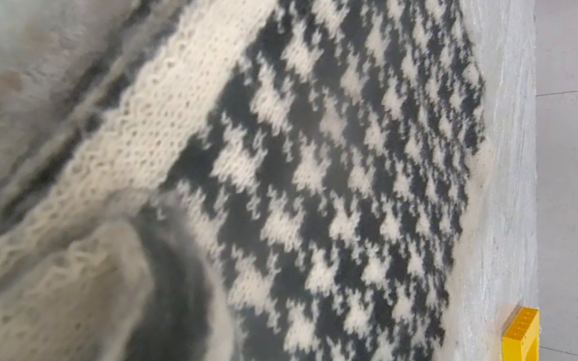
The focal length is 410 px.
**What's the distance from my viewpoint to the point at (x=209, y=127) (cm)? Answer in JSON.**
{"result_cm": 11.0}

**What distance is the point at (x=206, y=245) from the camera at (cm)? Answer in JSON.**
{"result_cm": 11.0}

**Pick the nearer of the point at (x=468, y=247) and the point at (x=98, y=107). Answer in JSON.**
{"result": "point at (x=98, y=107)"}

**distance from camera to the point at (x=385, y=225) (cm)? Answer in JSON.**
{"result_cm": 20.5}

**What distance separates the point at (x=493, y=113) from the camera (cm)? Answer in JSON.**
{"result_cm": 36.2}

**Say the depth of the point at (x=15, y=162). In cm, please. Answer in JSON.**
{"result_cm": 7.5}

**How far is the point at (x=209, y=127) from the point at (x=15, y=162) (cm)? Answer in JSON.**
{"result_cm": 4.9}

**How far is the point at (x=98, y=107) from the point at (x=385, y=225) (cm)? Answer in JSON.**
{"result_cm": 15.2}

